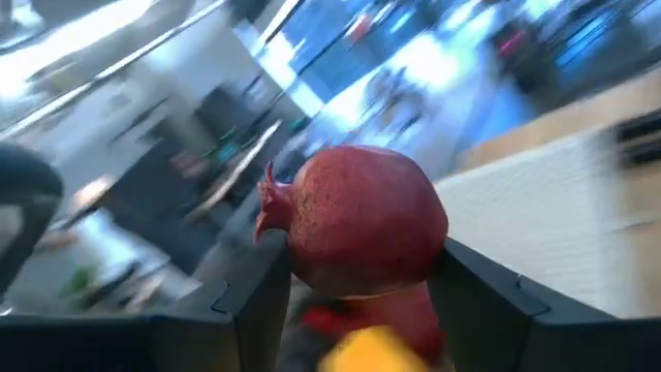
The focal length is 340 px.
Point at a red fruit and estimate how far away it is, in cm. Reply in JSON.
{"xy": [358, 212], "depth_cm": 8.6}
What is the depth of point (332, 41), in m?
4.091
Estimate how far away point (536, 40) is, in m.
2.095
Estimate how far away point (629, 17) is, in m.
1.861
